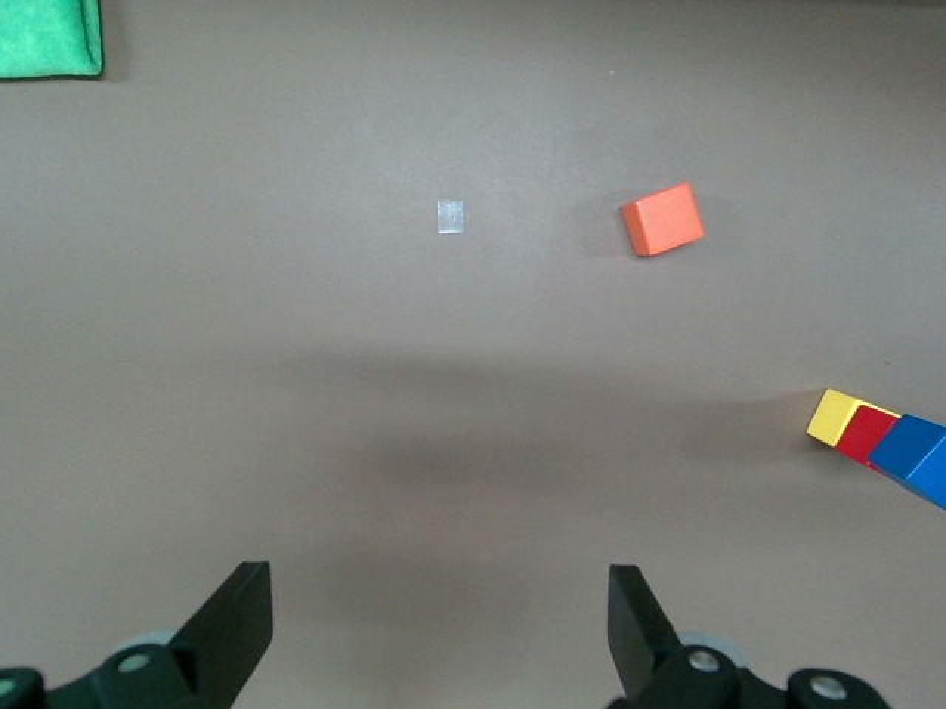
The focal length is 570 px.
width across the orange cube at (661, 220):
2.4 in
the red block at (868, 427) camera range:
19.6 in
